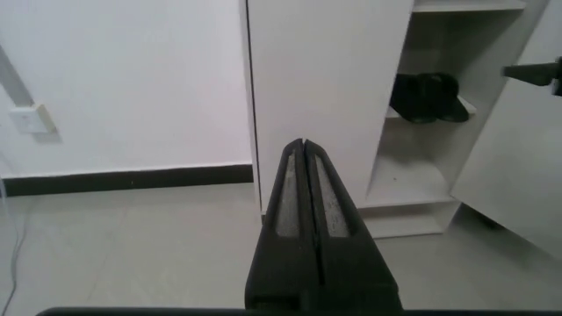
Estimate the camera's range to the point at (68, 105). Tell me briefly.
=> Looks like 657 millimeters.
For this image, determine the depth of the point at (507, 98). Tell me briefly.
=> About 471 millimeters.
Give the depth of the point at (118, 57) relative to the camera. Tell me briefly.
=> 609 millimeters.
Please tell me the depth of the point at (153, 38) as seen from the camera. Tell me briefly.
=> Roughly 594 millimeters from the viewpoint.
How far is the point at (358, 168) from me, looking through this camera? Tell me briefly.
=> Approximately 543 millimeters.
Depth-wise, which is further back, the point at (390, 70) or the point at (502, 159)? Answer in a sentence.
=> I'd go with the point at (502, 159).
